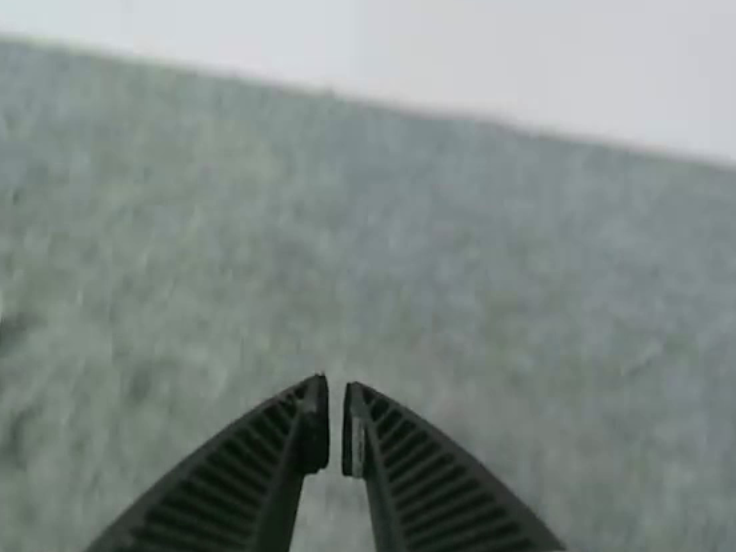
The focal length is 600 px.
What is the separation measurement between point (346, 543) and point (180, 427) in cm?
7.0

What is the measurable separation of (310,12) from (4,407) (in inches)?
12.51

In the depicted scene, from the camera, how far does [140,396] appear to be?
0.221 meters

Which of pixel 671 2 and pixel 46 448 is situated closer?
pixel 46 448

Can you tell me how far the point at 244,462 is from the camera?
10.2 centimetres

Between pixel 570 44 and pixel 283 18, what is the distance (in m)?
0.199

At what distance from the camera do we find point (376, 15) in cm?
40.9

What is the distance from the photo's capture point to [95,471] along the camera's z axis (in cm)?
20.0

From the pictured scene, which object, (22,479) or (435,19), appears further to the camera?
(435,19)

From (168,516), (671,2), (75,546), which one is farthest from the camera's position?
(671,2)

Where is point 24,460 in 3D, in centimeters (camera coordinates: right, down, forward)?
(-11.2, 6.0, 20.0)

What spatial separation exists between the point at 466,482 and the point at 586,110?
399mm

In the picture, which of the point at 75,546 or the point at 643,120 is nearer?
the point at 75,546

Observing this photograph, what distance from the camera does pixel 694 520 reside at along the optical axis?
220 millimetres

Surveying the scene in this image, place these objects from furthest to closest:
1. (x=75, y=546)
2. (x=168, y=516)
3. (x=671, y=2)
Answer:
(x=671, y=2)
(x=75, y=546)
(x=168, y=516)

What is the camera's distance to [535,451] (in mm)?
231

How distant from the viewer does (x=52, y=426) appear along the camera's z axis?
0.210 m

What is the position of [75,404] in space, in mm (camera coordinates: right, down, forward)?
(-104, 46, 217)

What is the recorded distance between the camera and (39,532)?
186 mm

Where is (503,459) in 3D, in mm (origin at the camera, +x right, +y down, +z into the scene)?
(51, 69, 227)

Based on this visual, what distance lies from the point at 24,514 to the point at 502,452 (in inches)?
6.40

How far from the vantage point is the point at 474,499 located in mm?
91

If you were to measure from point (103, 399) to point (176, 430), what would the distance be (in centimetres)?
3.0
